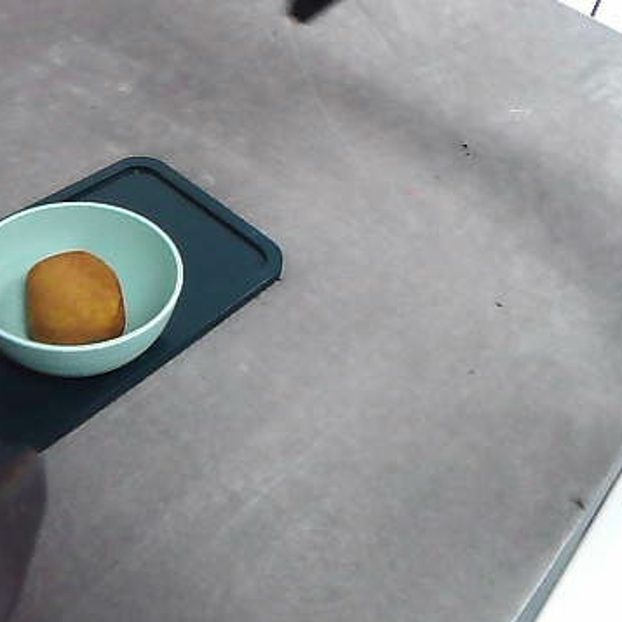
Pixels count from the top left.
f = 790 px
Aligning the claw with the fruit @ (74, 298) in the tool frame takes 0.156 metres left and 0.101 metres down.
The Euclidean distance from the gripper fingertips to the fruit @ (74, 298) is 0.374 metres.
